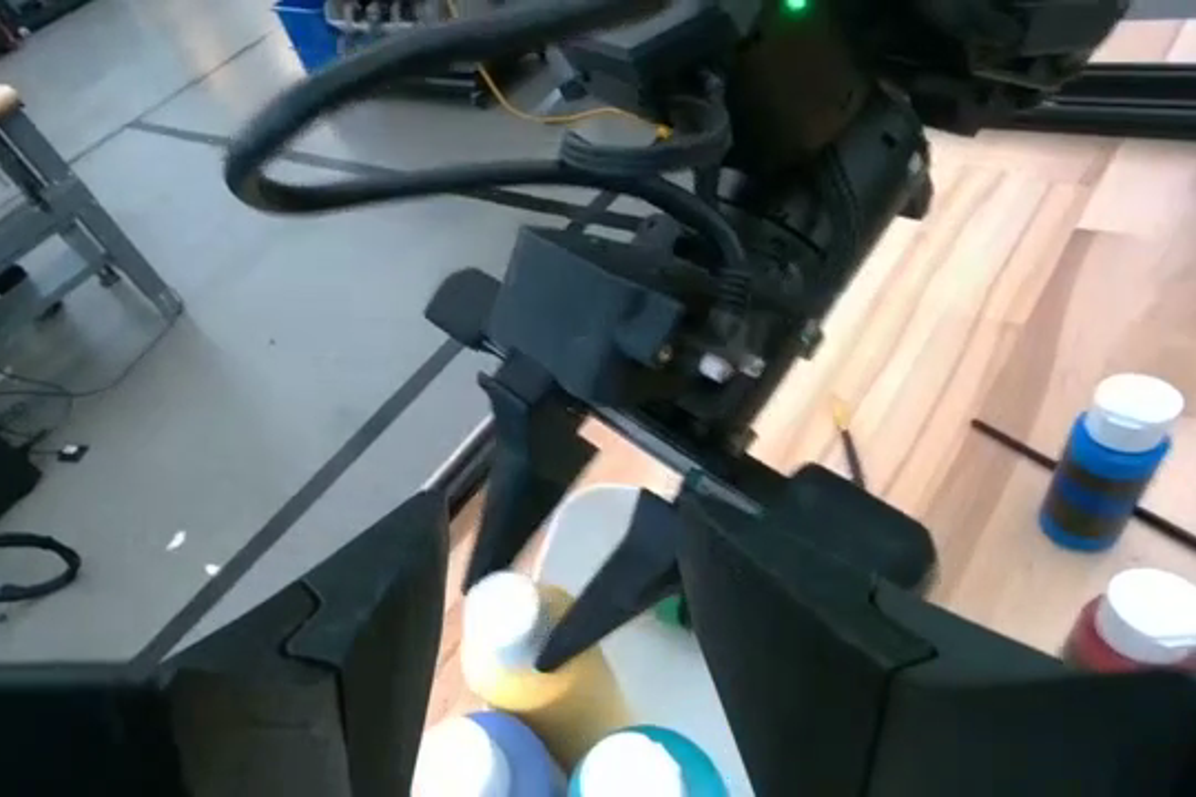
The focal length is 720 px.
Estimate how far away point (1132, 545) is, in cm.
34.9
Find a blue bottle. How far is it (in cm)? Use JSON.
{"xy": [1119, 443], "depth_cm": 30.3}
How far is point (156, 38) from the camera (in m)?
4.965
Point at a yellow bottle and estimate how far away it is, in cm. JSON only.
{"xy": [568, 700], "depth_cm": 25.2}
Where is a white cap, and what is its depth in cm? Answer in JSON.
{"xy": [1139, 401], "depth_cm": 29.6}
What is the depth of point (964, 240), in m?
0.519
